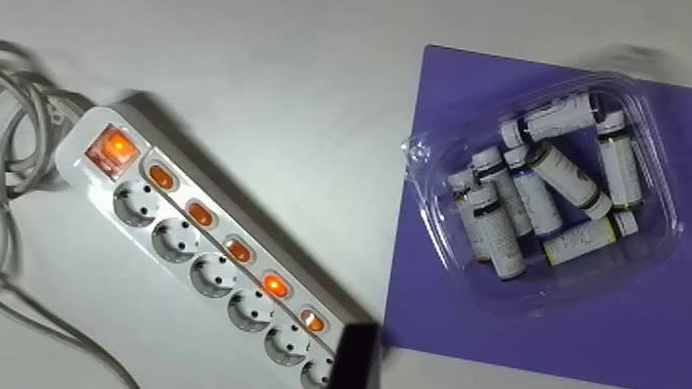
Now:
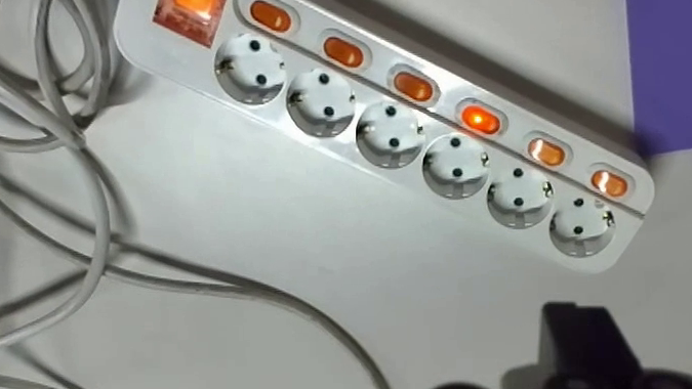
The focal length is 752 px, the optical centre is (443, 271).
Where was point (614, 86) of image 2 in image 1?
[377, 294]
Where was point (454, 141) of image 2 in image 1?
[257, 293]
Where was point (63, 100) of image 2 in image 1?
[5, 175]
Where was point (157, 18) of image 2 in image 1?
[87, 153]
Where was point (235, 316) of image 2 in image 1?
[67, 361]
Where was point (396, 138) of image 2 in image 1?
[220, 278]
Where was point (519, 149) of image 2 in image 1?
[296, 313]
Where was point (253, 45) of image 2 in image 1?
[146, 188]
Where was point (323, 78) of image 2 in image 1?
[184, 224]
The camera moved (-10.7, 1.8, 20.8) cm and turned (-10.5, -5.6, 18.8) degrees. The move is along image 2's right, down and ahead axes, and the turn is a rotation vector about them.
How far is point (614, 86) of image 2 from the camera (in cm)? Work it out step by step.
Same point in image 1: (377, 294)
Lens distortion: small
Without the rotation = (377, 294) rotated by (10.5, 5.6, -18.8) degrees = (438, 166)
Disparity in x = 438 - 614 = -176 px
Pixels from centre = 438 - 443 = -5 px
Depth = (focal length × move right - pixels from centre × move ahead) / disparity = (752 × (-10.7) - (-5) × 20.8) / (-176) = (-8046.4 - (-104)) / (-176) = -7942.4 / (-176) = 45.1 cm
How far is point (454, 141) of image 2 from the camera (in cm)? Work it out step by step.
Same point in image 1: (257, 293)
Lens distortion: small
Without the rotation = (257, 293) rotated by (10.5, 5.6, -18.8) degrees = (326, 204)
Disparity in x = 326 - 454 = -128 px
Pixels from centre = 326 - 443 = -117 px
Depth = (focal length × move right - pixels from centre × move ahead) / disparity = (752 × (-10.7) - (-117) × 20.8) / (-128) = (-8046.4 - (-2433.6)) / (-128) = -5612.8 / (-128) = 43.9 cm
